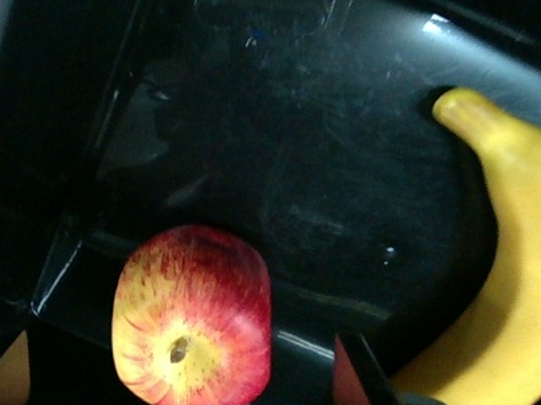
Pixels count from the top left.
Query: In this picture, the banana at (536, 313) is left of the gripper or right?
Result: Pretty sure it's right.
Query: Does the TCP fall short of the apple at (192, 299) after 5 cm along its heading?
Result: No.
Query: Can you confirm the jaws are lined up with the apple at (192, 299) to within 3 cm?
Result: Yes.
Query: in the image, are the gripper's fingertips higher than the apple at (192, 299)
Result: No.
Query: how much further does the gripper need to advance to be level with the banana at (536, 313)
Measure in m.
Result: About 0.038 m, forward only.
